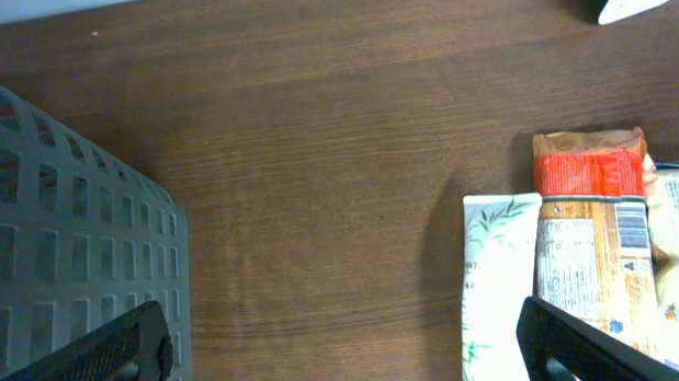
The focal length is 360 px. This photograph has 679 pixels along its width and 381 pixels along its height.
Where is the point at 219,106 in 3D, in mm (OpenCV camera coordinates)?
(-137, -96, 410)

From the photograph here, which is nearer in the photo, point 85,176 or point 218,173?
point 85,176

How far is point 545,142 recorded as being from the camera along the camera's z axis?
33.8 centimetres

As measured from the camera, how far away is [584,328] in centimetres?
7.4

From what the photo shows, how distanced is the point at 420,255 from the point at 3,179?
1.001 ft

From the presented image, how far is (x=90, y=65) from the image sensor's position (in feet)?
1.456

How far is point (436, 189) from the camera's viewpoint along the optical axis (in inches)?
14.14

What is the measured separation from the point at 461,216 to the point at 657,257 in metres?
0.161

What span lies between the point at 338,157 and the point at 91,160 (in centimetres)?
21.7

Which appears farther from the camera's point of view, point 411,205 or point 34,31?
point 34,31

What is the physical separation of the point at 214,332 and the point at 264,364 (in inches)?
2.37

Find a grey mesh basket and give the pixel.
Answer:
(69, 237)

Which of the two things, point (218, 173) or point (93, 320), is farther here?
point (218, 173)

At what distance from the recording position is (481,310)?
29.0 centimetres

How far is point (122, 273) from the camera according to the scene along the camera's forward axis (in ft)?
0.812

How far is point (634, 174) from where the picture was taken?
303mm

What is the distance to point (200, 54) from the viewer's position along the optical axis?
42.8 centimetres

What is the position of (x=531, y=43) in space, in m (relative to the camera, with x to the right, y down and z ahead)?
(0.208, -0.160, 0.381)
